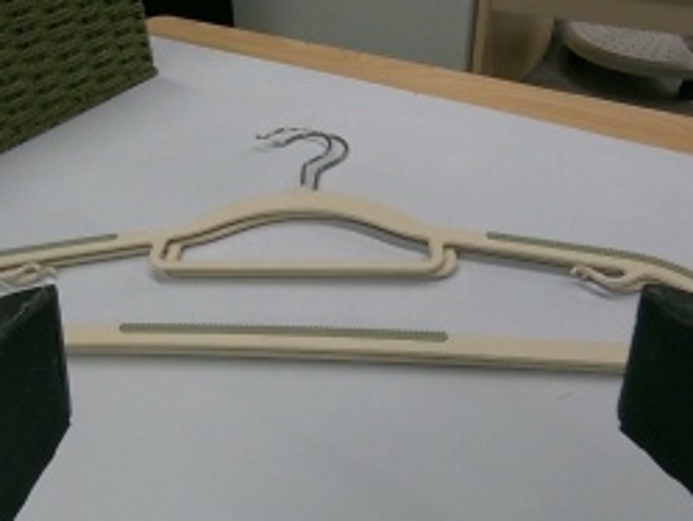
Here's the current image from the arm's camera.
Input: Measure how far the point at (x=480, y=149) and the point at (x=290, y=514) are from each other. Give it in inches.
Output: 10.7in
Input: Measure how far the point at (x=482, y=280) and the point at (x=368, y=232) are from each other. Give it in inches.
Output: 2.7in
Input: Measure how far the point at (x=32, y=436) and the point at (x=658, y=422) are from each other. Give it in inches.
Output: 3.4in
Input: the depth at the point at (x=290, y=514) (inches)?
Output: 8.3in
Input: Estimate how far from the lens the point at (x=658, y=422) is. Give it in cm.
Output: 8.8cm
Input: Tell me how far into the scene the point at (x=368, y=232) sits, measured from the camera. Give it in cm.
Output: 33.9cm
